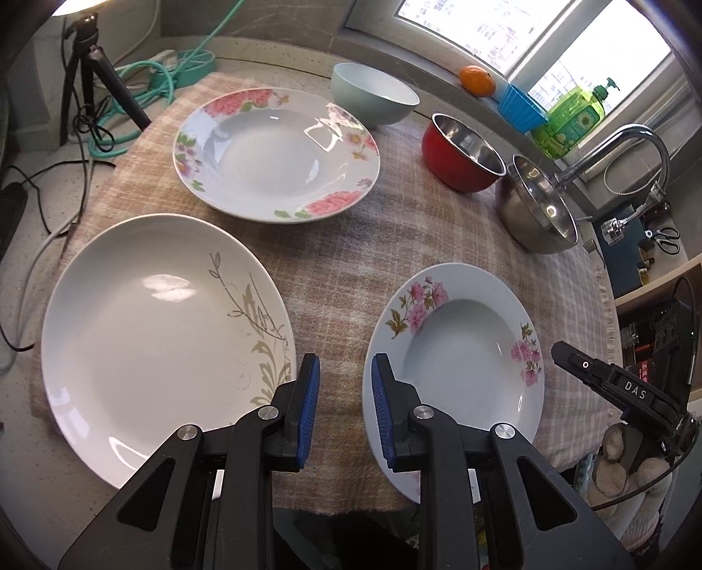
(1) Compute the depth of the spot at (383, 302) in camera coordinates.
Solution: 211 mm
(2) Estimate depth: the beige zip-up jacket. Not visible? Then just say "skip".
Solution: skip
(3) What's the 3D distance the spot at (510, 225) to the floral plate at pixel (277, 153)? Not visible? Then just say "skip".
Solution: 283 mm
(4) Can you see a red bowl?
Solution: yes
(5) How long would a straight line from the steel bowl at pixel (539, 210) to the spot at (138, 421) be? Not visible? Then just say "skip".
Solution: 407 mm
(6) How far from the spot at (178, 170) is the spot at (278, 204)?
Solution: 82 mm
